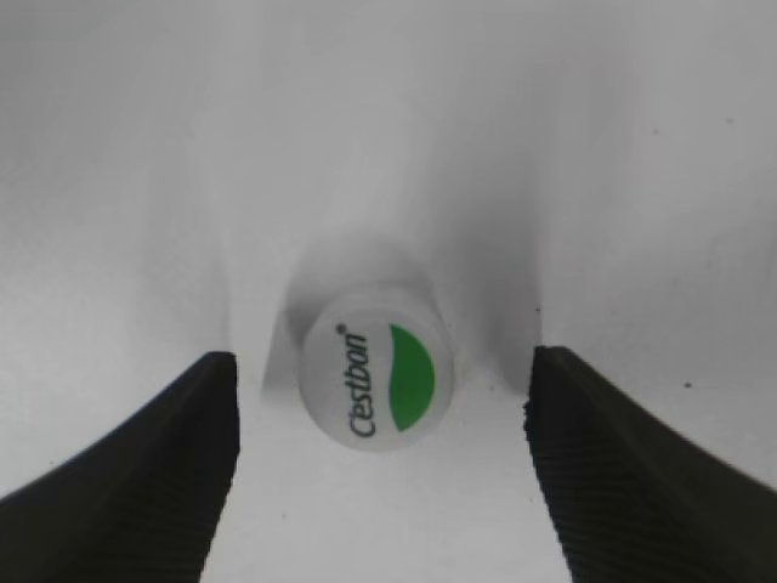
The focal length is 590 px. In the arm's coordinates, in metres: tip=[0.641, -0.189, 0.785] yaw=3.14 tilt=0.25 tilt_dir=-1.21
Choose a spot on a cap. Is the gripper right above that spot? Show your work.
Cap: pixel (378, 380)
Going straight down, the gripper lands at: (385, 394)
Offset right in the picture: about 0.000 m
Offset up in the picture: about 0.008 m
Picture right, in the arm's axes = (cos(yaw), sin(yaw)) = (cos(3.14), sin(3.14)) = (-1.000, 0.002)
Picture up, in the arm's axes = (-sin(yaw), cos(yaw)) = (-0.002, -1.000)
Move = offset right * picture right + offset up * picture up = 0.000 * (-1.000, 0.002) + 0.008 * (-0.002, -1.000) = (0.000, -0.008) m
Target = tip + move = (0.641, -0.189) + (0.000, -0.008) = (0.641, -0.197) m
Length of the move = sqrt(0.000^2 + (-0.008)^2) = 0.008 m
Lined up (within 0.02 m)? 0.008 < 0.02, so yes
